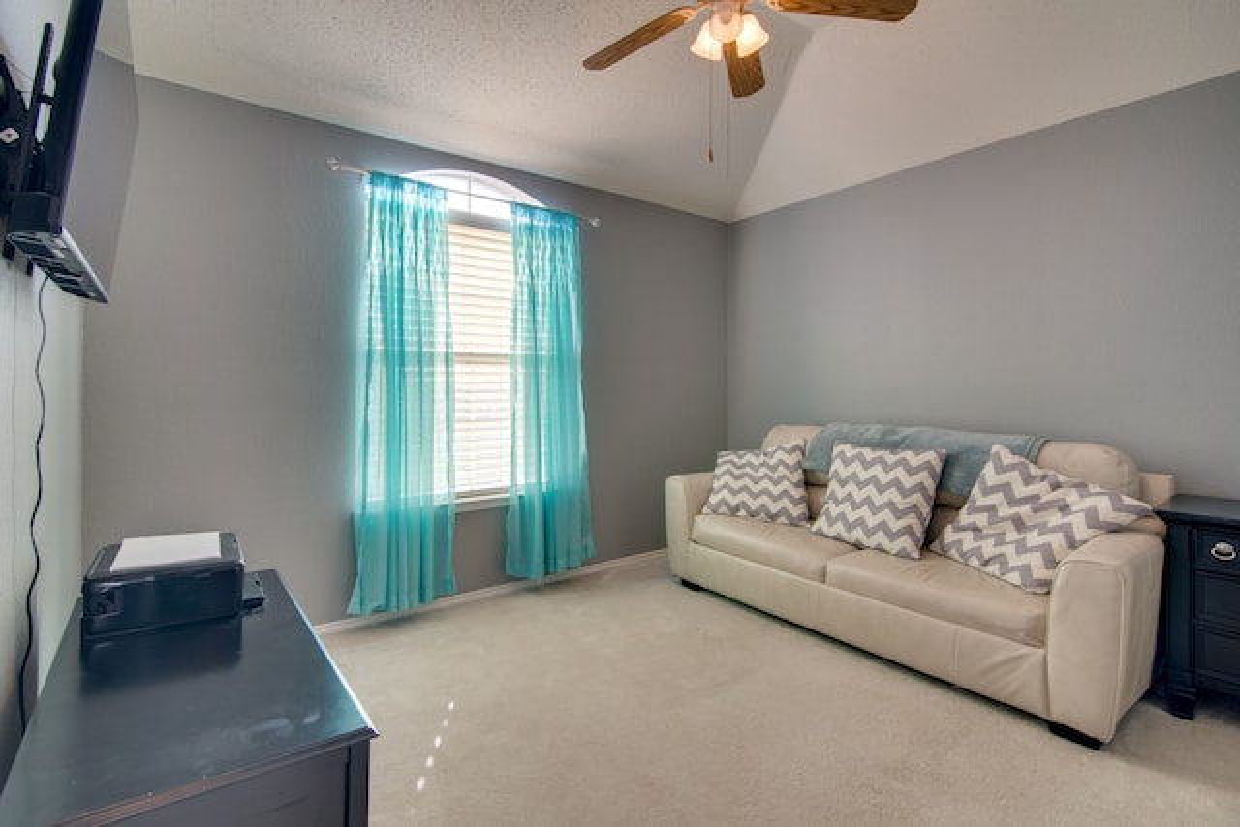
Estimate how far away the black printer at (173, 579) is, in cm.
133.3
